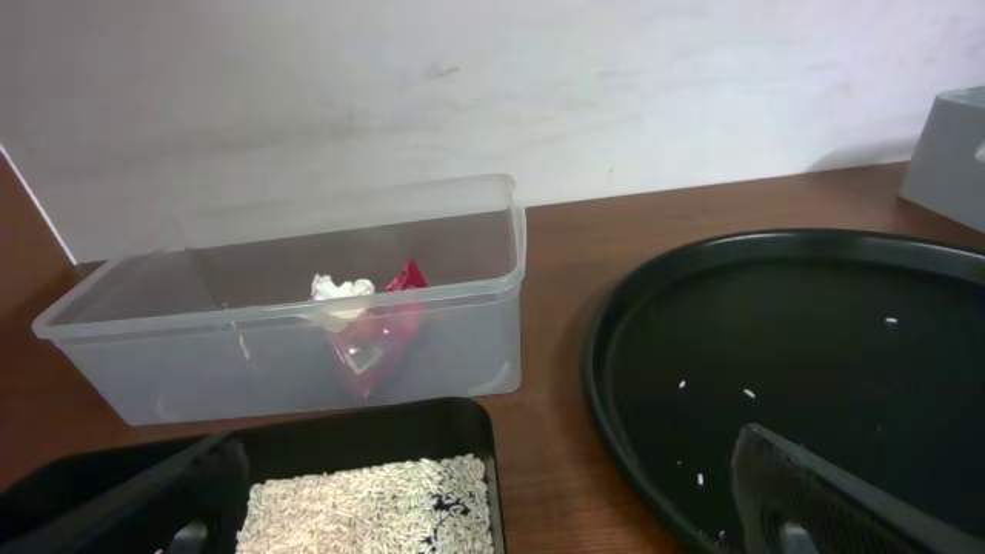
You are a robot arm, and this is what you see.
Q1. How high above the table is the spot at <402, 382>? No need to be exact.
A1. 24 mm

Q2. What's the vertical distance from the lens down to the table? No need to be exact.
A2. 246 mm

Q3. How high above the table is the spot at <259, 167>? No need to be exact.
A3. 91 mm

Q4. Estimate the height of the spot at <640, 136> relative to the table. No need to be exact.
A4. 70 mm

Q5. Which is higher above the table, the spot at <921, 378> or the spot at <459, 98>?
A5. the spot at <459, 98>

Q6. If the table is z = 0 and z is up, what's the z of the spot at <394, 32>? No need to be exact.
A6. 214 mm

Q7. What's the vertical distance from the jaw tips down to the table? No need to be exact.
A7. 169 mm

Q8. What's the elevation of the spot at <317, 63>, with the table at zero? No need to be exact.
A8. 195 mm

